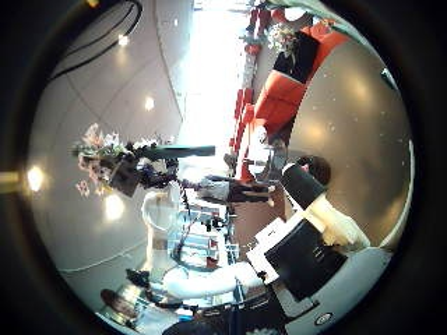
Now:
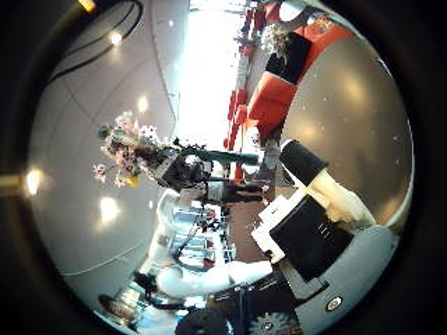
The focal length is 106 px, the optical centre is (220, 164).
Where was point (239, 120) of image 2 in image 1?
[246, 119]
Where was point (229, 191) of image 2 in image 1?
[234, 191]
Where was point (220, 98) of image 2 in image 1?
[226, 97]
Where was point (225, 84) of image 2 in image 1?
[230, 83]
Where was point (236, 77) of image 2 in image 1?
[243, 76]
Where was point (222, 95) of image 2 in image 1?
[229, 94]
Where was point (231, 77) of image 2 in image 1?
[236, 76]
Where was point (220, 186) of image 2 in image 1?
[225, 186]
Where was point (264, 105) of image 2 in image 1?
[272, 104]
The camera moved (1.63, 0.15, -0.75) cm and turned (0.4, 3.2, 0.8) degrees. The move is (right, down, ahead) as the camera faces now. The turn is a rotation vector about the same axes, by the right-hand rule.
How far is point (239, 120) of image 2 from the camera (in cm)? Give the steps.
Same point in image 1: (246, 119)
Lens distortion: small
With the camera's turn undone = (246, 119) rotated by (-0.4, -3.2, -0.8) degrees = (239, 120)
Disparity in x = 239 - 239 = 0 px, too small to triangulate
Estimated depth ≈ 255.8 cm
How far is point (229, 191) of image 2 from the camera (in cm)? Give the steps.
Same point in image 1: (234, 191)
Lens distortion: small
With the camera's turn undone = (234, 191) rotated by (-0.4, -3.2, -0.8) degrees = (228, 191)
Disparity in x = 228 - 229 = -1 px, too small to triangulate
Estimated depth ≈ 176.5 cm
